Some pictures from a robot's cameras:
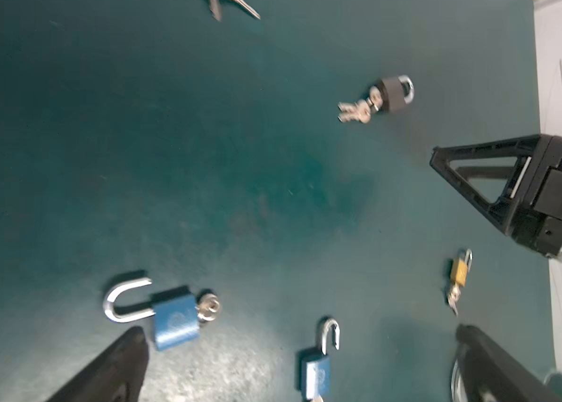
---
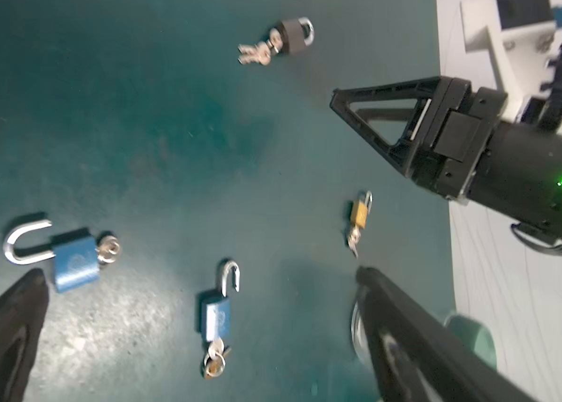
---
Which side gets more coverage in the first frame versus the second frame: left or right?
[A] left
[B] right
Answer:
A
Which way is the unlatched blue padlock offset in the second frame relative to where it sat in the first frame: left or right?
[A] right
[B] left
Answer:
B
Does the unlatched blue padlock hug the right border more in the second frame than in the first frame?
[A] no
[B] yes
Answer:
A
